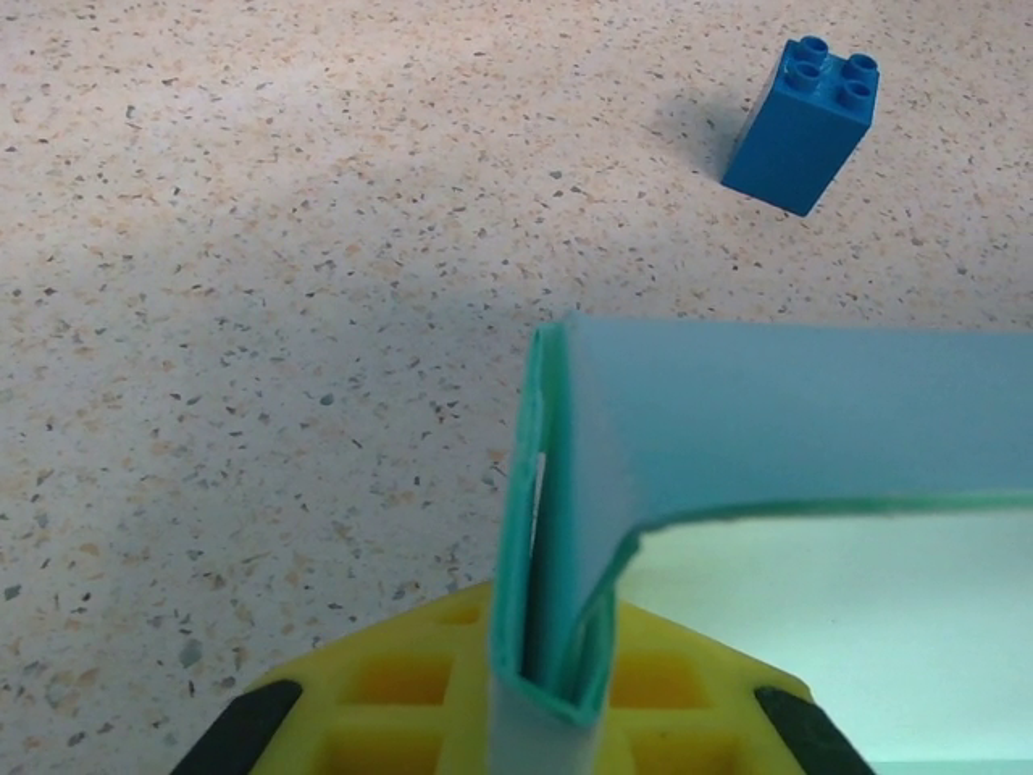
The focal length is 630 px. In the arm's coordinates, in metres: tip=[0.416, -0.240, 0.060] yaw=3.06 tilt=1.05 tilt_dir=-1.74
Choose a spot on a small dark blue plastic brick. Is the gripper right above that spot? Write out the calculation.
Small dark blue plastic brick: pixel (802, 123)
Going straight down, the gripper lands at: (491, 667)
Error right in the image: about 0.089 m
Error up in the image: about 0.152 m
Image right, in the arm's axes = (cos(yaw), sin(yaw)) = (cos(3.06), sin(3.06)) = (-0.997, 0.082)
Image up, in the arm's axes = (-sin(yaw), cos(yaw)) = (-0.082, -0.997)
Move = error right * image right + error up * image up = 0.089 * (-0.997, 0.082) + 0.152 * (-0.082, -0.997) = (-0.101, -0.144) m
New position = tip + move = (0.416, -0.240) + (-0.101, -0.144) = (0.315, -0.384) m
Distance to move = sqrt((-0.101)^2 + (-0.144)^2) = 0.176 m
Lined up (within 0.02 m)? 0.176 >= 0.02, so no
